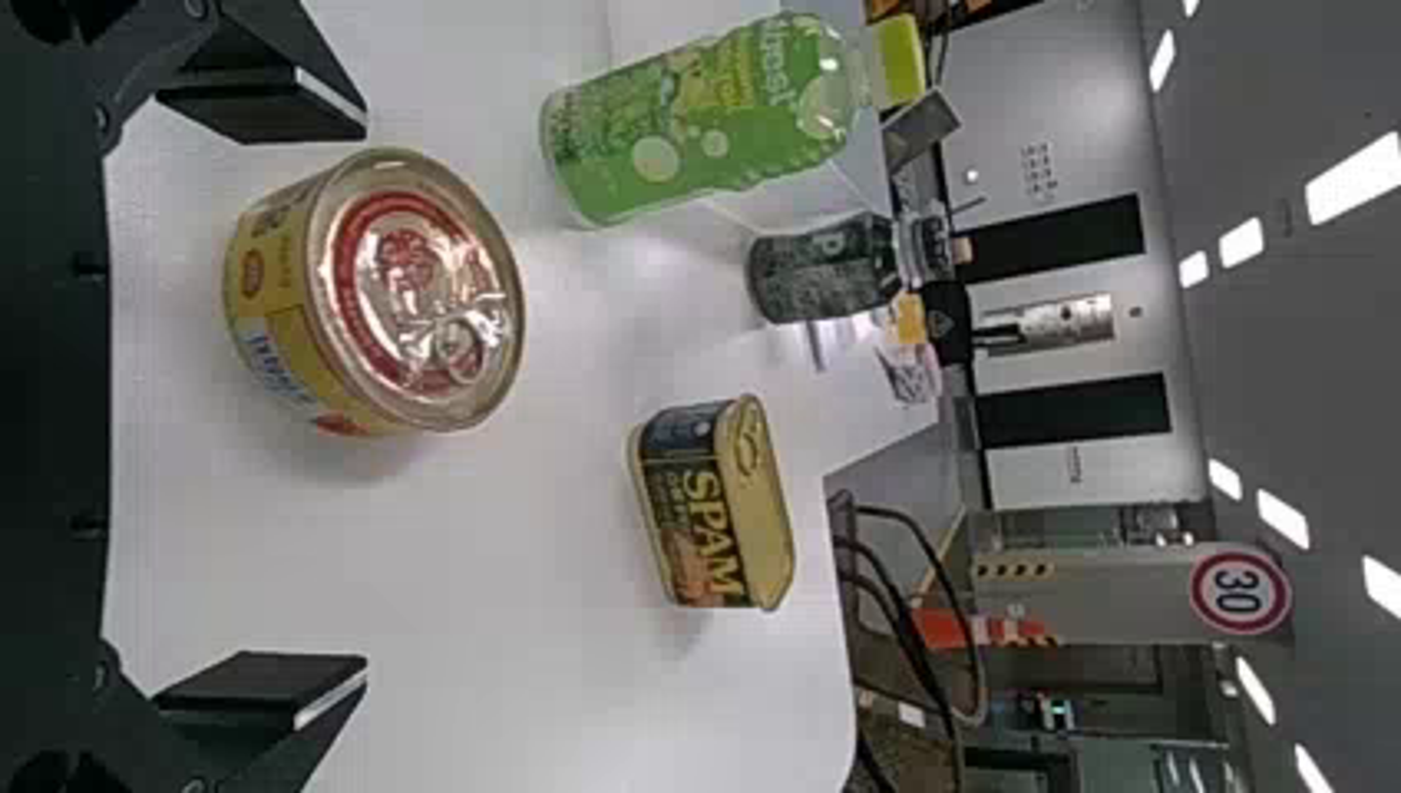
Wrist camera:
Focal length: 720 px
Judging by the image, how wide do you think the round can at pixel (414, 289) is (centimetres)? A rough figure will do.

roughly 8 centimetres

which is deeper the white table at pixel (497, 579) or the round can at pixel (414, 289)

the white table

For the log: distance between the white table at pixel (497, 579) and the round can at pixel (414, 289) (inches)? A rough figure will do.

roughly 4 inches

